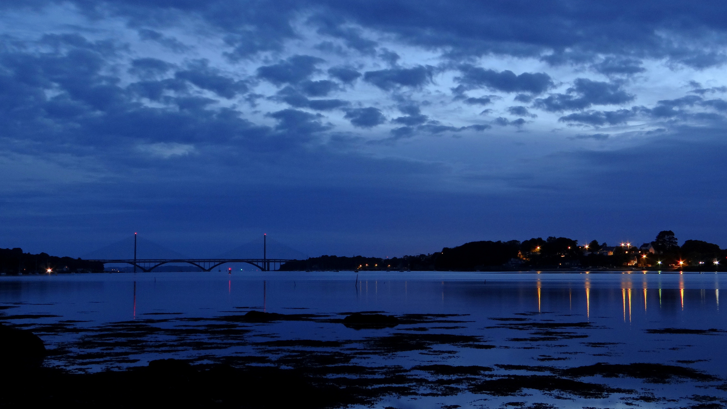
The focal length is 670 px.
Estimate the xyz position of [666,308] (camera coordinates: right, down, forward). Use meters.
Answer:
(22.57, 7.77, 50.16)

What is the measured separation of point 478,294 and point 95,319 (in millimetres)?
46334

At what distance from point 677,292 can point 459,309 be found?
40.7 meters

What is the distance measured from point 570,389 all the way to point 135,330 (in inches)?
926

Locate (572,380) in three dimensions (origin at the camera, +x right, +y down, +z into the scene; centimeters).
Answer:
(595, 503, 1920)

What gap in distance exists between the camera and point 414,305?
6031 cm

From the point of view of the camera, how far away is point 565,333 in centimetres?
3195

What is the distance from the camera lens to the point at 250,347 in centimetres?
2700

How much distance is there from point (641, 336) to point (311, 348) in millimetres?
15397

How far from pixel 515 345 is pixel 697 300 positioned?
42.8 m

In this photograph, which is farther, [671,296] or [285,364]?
[671,296]

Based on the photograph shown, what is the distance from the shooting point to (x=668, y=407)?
16.1 meters

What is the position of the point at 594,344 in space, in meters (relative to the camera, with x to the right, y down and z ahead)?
(9.50, 5.76, 27.72)

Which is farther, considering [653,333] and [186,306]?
[186,306]

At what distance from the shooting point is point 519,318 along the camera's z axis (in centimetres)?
4209

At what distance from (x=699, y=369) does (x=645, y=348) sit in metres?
5.16

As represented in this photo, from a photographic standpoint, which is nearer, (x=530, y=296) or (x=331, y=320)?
(x=331, y=320)

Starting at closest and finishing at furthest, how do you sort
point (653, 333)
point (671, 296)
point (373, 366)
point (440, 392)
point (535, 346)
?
point (440, 392), point (373, 366), point (535, 346), point (653, 333), point (671, 296)

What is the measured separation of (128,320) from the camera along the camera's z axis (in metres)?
41.2

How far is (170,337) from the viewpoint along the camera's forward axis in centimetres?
3067

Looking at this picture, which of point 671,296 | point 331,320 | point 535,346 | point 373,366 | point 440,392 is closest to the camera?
point 440,392

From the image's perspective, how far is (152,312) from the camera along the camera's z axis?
49875 millimetres

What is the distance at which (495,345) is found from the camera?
1079 inches
